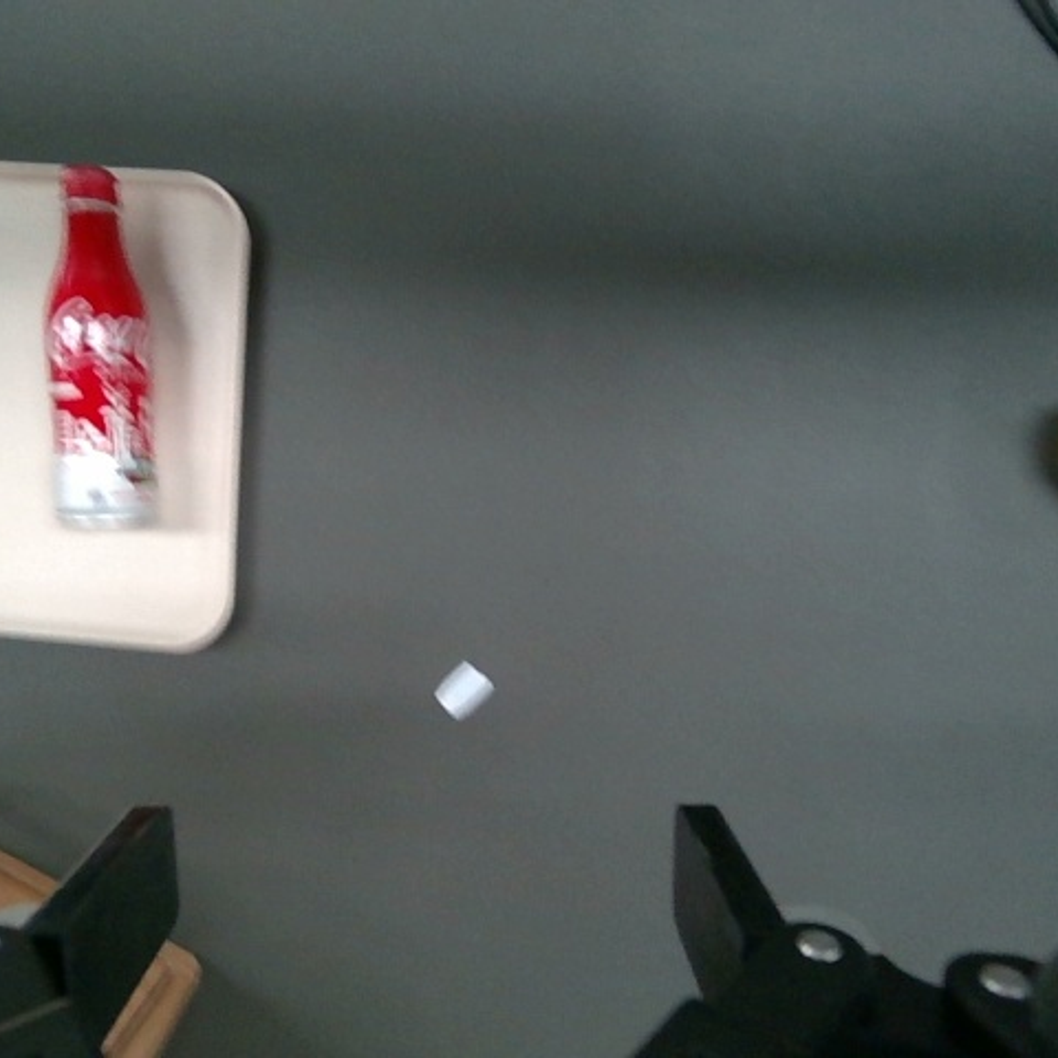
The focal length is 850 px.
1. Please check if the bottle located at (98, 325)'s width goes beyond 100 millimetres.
no
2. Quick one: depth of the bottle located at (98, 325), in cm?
44.5 centimetres
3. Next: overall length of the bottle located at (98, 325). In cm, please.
19.2 centimetres
